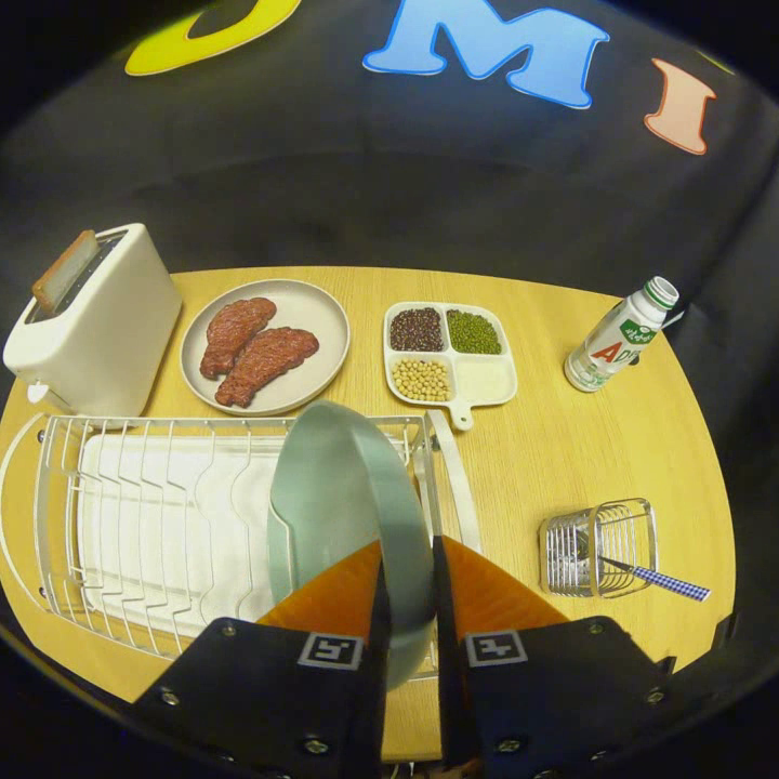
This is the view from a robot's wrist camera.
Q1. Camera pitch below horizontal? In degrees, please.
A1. 60

